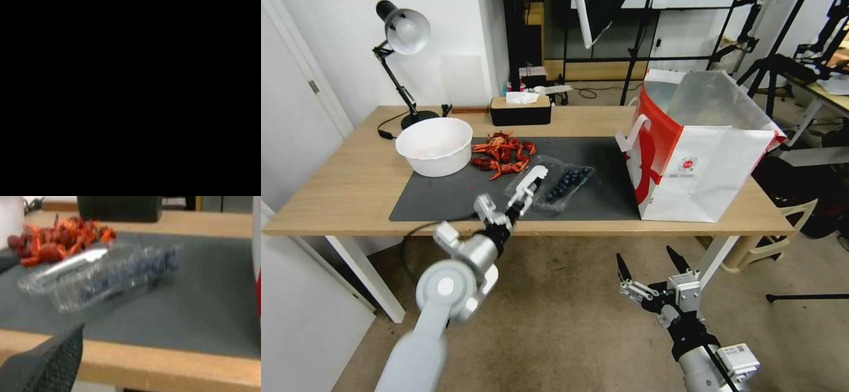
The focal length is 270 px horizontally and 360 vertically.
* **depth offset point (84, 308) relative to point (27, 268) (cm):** -13.7
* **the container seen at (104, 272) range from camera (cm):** 40.6
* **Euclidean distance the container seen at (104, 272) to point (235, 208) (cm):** 272.4
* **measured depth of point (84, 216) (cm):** 83.1
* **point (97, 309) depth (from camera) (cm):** 40.6
